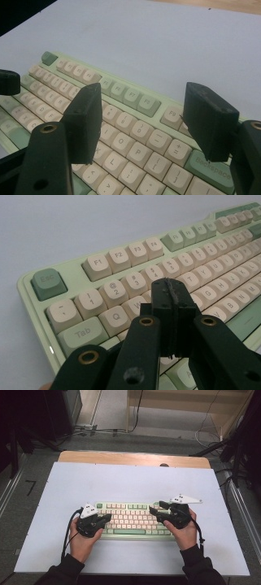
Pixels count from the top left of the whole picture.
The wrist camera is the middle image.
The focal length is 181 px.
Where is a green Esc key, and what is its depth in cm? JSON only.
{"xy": [49, 282], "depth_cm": 12.1}
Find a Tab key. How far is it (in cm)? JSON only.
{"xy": [82, 332], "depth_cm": 11.1}
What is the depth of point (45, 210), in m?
0.223
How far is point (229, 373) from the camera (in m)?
0.048
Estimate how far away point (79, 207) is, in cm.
24.1
